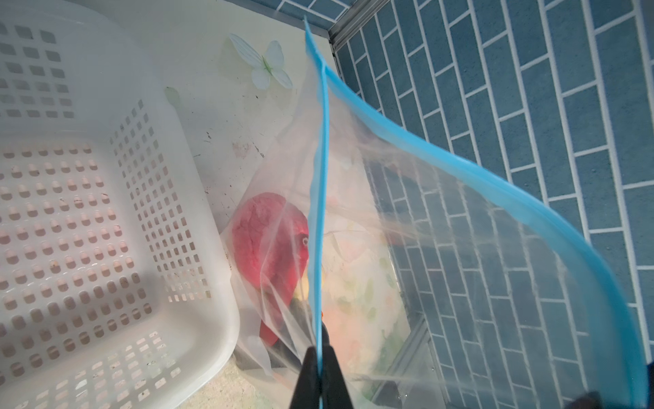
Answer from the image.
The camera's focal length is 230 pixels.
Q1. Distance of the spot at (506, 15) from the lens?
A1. 0.389 m.

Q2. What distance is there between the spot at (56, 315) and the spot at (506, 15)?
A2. 0.706 m.

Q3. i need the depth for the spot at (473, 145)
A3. 0.468 m.

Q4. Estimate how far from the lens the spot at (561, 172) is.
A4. 0.397 m.

